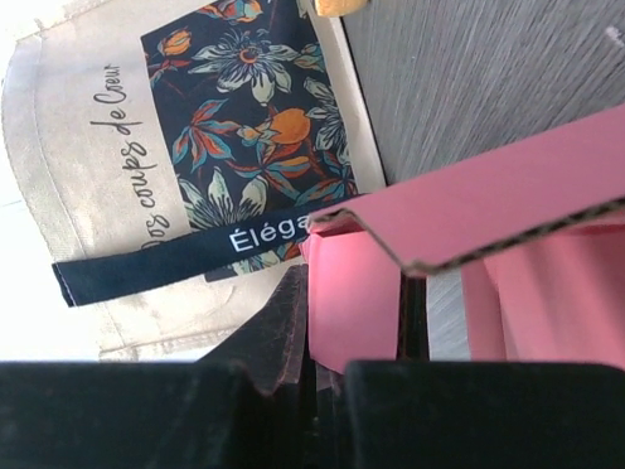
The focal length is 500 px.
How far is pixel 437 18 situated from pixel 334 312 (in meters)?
0.154

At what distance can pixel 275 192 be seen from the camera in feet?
1.231

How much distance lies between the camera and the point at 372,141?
0.385 meters

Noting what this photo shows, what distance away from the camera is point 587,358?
151mm

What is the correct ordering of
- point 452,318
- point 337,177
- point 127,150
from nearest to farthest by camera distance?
point 452,318
point 127,150
point 337,177

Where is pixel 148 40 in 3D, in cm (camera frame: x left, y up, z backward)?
(13.1, 15.5, -39.1)

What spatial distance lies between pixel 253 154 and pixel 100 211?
117 mm

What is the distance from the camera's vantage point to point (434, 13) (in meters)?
0.204

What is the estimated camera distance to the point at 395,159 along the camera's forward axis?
34.1cm

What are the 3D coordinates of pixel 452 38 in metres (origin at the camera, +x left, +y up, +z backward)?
(-0.056, 0.078, -0.192)

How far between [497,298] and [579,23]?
116mm

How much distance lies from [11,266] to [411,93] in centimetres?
83.5

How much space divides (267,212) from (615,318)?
25.6cm

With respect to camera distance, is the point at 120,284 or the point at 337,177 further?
the point at 337,177

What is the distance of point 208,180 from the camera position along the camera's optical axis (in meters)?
0.363

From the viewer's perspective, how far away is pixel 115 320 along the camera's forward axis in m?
0.388

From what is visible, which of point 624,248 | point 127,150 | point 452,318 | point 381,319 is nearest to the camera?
point 381,319

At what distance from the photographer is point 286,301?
0.115 metres

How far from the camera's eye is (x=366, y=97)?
14.70 inches

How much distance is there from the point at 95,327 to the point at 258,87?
0.736ft

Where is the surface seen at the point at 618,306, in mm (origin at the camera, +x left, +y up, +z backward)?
(-85, -20, -135)

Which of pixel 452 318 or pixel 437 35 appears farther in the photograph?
pixel 452 318
